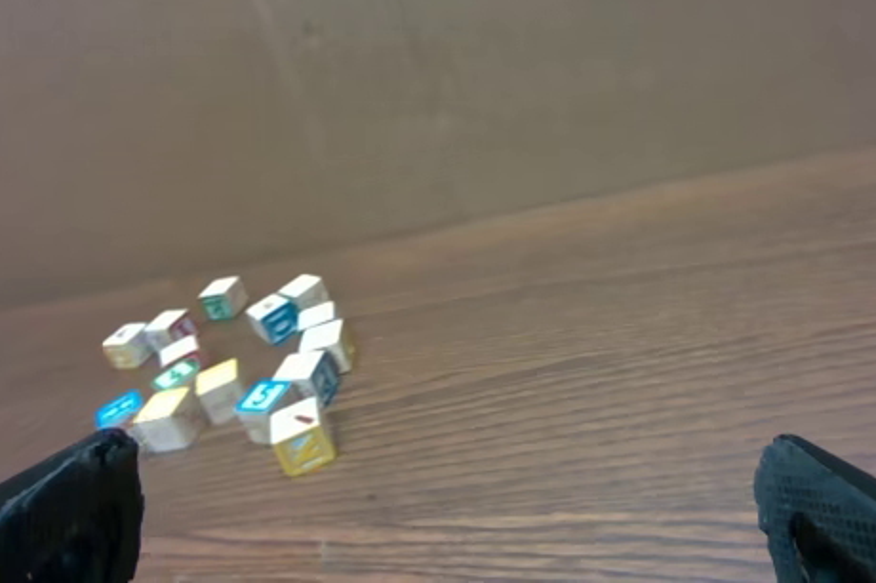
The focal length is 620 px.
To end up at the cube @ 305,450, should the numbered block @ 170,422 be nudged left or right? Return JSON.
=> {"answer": "right"}
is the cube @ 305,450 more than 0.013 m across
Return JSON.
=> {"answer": true}
